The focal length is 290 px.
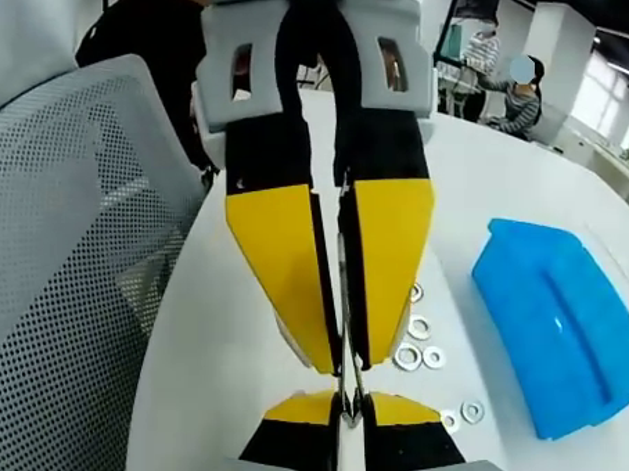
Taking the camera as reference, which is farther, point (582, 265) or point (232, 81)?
point (582, 265)

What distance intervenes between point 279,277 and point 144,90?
23.8cm

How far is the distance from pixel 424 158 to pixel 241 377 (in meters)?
0.137

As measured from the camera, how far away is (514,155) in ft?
1.750

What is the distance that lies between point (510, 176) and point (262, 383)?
49.6 centimetres

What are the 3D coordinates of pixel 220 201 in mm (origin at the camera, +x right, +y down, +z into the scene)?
(-87, -32, 261)

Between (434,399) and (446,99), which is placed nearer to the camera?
(434,399)

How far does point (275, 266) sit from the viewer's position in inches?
2.59

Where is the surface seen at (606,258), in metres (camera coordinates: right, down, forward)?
(0.434, 0.022, 0.274)

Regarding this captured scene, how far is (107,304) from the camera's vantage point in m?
0.174

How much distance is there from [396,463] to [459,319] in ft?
0.502

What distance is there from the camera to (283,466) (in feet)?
0.179

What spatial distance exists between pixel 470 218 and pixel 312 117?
32.1 cm

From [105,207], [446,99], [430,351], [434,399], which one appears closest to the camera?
[434,399]

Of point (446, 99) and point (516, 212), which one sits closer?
point (516, 212)

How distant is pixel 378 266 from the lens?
0.067 meters

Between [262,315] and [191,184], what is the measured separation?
0.518ft

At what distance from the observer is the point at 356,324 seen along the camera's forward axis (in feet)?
0.227

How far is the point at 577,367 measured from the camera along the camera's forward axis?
9.6 centimetres

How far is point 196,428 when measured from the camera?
11.5 cm

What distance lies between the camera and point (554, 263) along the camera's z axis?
21.5 centimetres

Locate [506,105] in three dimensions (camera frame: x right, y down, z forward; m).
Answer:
(1.372, -1.013, 1.679)

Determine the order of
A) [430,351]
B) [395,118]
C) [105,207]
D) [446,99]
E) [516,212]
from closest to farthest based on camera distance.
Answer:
[395,118] < [430,351] < [105,207] < [516,212] < [446,99]
